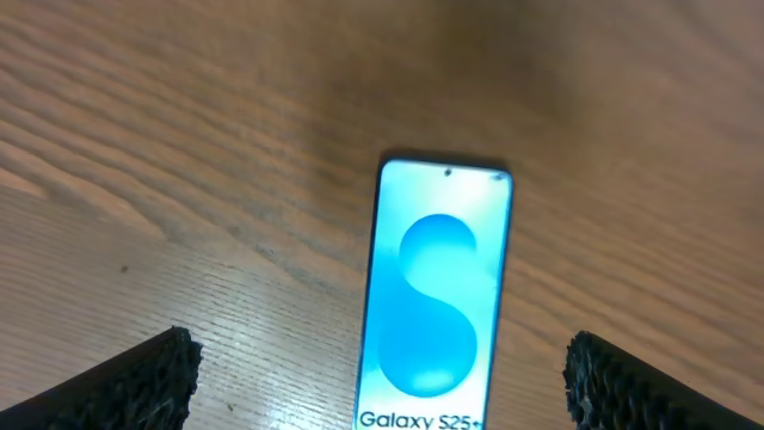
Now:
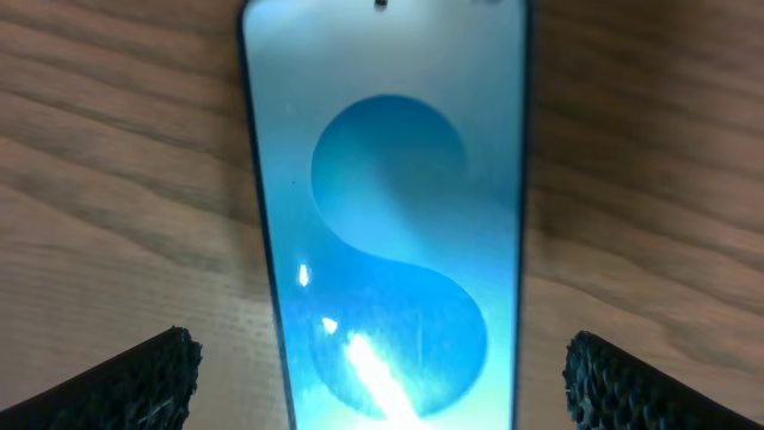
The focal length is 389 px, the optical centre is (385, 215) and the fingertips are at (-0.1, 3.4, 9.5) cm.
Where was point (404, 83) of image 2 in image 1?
[453, 209]
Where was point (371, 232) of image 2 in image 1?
[426, 281]
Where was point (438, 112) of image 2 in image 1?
[466, 225]
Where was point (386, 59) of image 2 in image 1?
[447, 197]
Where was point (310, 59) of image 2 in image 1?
[411, 192]
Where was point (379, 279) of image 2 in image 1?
[424, 308]
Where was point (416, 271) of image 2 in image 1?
[444, 306]
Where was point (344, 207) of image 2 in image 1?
[414, 266]
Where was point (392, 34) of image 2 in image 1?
[451, 187]
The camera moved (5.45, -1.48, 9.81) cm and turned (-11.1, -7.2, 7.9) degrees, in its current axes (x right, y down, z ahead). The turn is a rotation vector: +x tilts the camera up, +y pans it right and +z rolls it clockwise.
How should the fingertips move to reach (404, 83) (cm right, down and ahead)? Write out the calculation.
Match in image 1: (453, 209)
Lens distortion: small
Without the rotation = (453, 209) rotated by (11.1, 7.2, -7.9) degrees = (500, 118)
Shift in x = 500 - 404 = 96 px
Pixels from centre = 500 - 385 = 115 px
Depth = (focal length * move right - pixels from centre * move ahead) / shift = (389 * 5.45 - 115 * 9.81) / 96 = (2120.05 - 1128.15) / 96 = 991.9 / 96 = 10.3 cm
Right of the camera = (x - centre x) * depth / focal length = (404 - 385) * 10.3 / 389 = 0.5 cm
Down from the camera = (y - centre y) * depth / focal length = (83 - 215) * 10.3 / 389 = -3.5 cm
Offset = (right, down, depth) - fingertips = (0.5, -3.5, 10.3) - (-0.1, 3.4, 9.5) = (0.6, -6.9, 0.8) cm
Between the fingers? no
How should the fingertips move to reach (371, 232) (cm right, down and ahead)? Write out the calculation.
Match in image 1: (426, 281)
Lens distortion: small
Without the rotation = (426, 281) rotated by (11.1, 7.2, -7.9) degrees = (479, 196)
Shift in x = 479 - 371 = 108 px
Pixels from centre = 479 - 385 = 94 px
Depth = (focal length * move right - pixels from centre * move ahead) / shift = (389 * 5.45 - 94 * 9.81) / 108 = (2120.05 - 922.14) / 108 = 1197.91 / 108 = 11.1 cm
Right of the camera = (x - centre x) * depth / focal length = (371 - 385) * 11.1 / 389 = -0.4 cm
Down from the camera = (y - centre y) * depth / focal length = (232 - 215) * 11.1 / 389 = 0.5 cm
Offset = (right, down, depth) - fingertips = (-0.4, 0.5, 11.1) - (-0.1, 3.4, 9.5) = (-0.3, -2.9, 1.6) cm
Between the fingers? no
